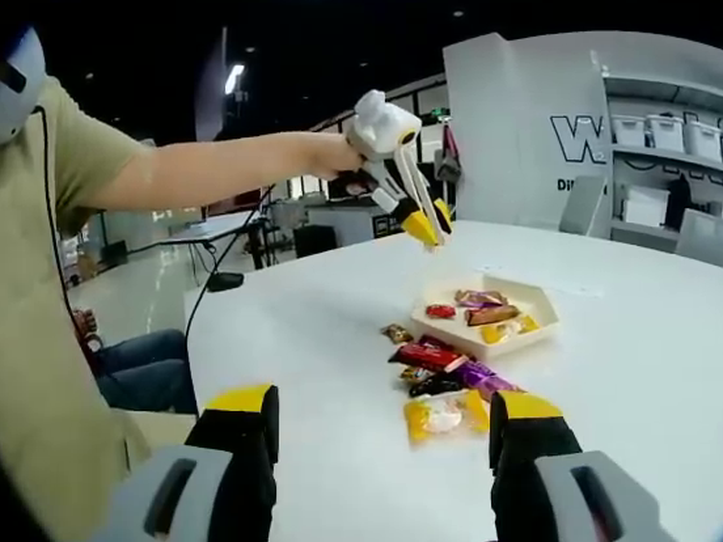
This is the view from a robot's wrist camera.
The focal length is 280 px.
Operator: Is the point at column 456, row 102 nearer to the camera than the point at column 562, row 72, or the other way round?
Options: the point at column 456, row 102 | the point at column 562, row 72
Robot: the point at column 562, row 72
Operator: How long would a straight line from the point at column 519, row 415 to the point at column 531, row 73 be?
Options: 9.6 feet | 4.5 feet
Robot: 9.6 feet
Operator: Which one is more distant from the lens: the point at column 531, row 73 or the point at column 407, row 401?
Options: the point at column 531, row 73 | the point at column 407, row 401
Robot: the point at column 531, row 73
